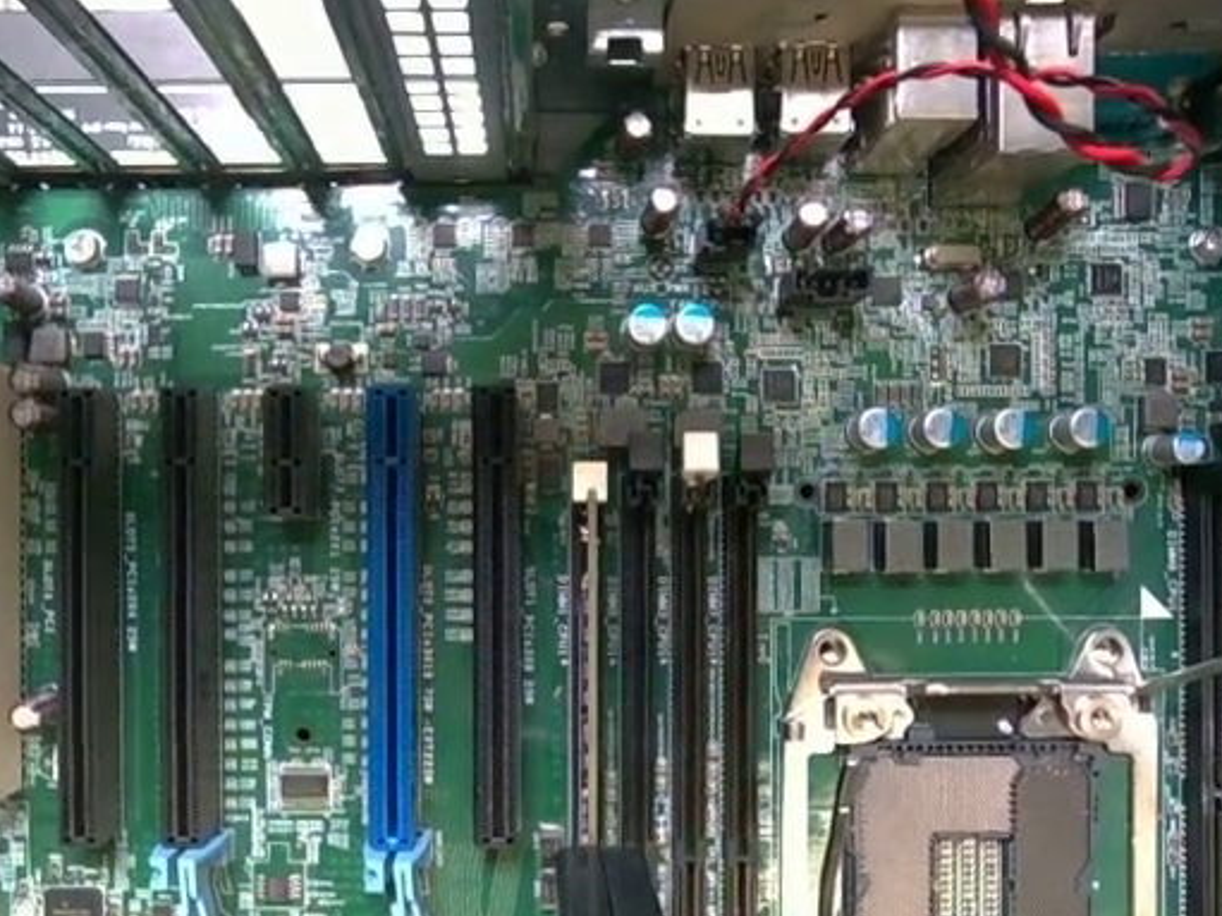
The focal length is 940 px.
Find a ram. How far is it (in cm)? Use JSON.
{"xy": [591, 661], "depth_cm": 18.5}
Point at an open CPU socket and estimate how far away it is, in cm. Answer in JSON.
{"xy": [974, 838], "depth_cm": 19.0}
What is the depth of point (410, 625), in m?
0.181
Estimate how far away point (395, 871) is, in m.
0.176
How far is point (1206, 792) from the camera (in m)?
0.184
